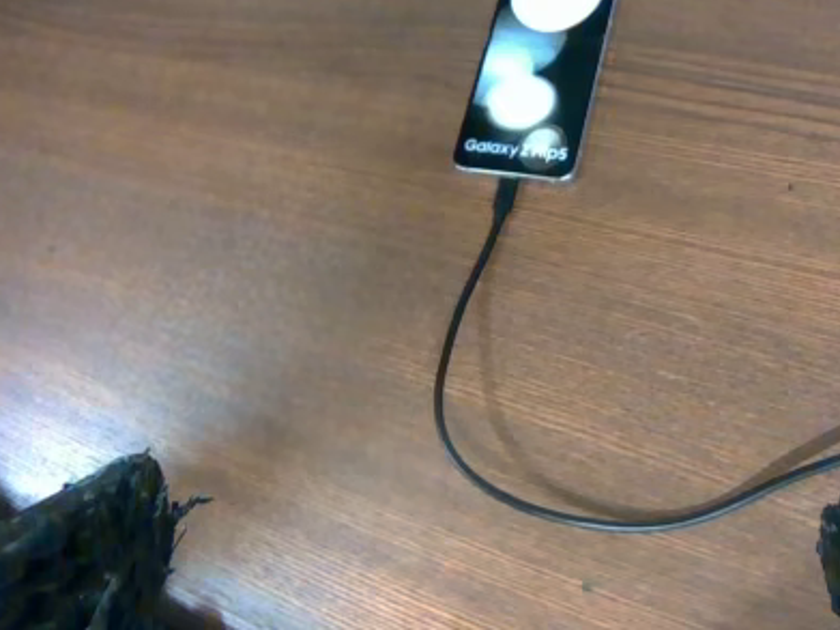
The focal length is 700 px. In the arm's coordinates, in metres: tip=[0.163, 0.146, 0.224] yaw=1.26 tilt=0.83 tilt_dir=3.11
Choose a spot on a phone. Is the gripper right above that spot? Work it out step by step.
Phone: at (520, 142)
Spot straight below the gripper: (662, 501)
Gap right in the picture ≈ -0.063 m
Gap up in the picture ≈ 0.183 m
Picture right, in the arm's axes = (cos(yaw), sin(yaw)) = (cos(1.26), sin(1.26)) = (0.306, 0.952)
Picture up, in the arm's axes = (-sin(yaw), cos(yaw)) = (-0.952, 0.306)
Move = gap right × picture right + gap up × picture up = -0.063 × (0.306, 0.952) + 0.183 × (-0.952, 0.306) = (-0.193, -0.004) m
Goal = tip + move = (0.163, 0.146) + (-0.193, -0.004) = (-0.030, 0.142) m
Distance to move = √((-0.193)² + (-0.004)²) = 0.193 m
Lined up (within 0.02 m)? 0.193 ≥ 0.02, so no
